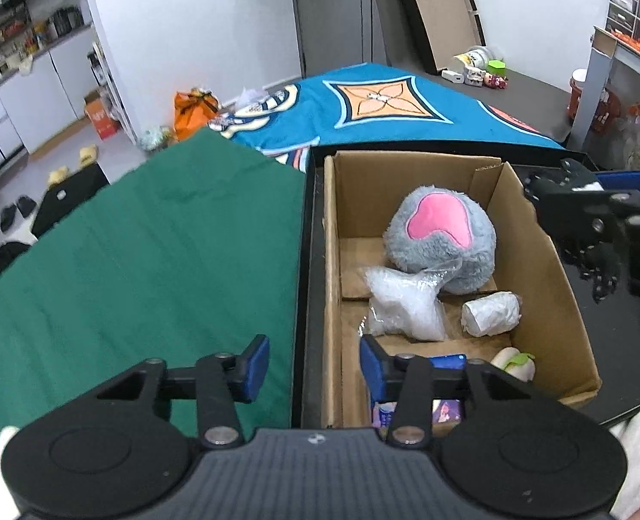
The point at (310, 267) lies at roughly 285 mm from the camera.
In camera coordinates, the point at (411, 148) has a depth of 361 mm.
From the viewpoint of this photo, the point at (257, 16) is 1161 mm away.
The camera depth at the point at (513, 328) is 215 mm.
The straight-line distance between the point at (310, 267) and the point at (411, 148) is 201 mm.
The distance between the lens and the point at (160, 320) is 279 mm.
